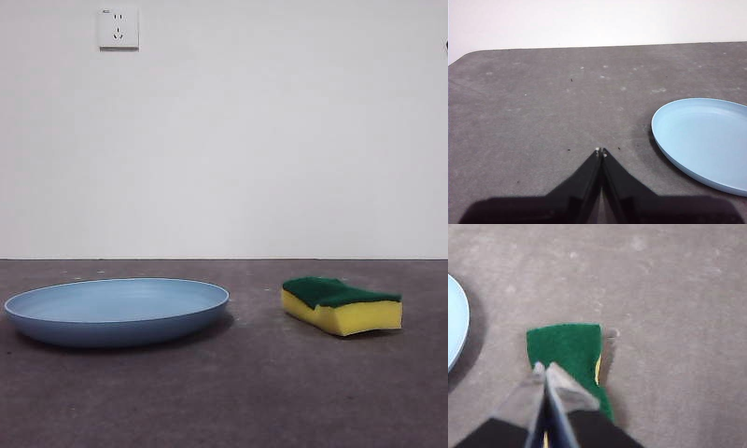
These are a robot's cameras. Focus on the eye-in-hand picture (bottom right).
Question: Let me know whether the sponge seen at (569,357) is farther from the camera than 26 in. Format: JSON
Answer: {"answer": false}

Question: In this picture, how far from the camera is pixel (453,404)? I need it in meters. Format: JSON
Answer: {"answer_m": 0.378}

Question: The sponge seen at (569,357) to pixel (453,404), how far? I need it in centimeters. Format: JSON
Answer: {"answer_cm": 11.6}

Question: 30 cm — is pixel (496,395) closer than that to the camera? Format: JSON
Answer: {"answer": false}

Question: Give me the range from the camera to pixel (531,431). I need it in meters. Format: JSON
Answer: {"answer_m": 0.095}

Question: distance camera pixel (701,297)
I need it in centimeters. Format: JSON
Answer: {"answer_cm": 44.1}

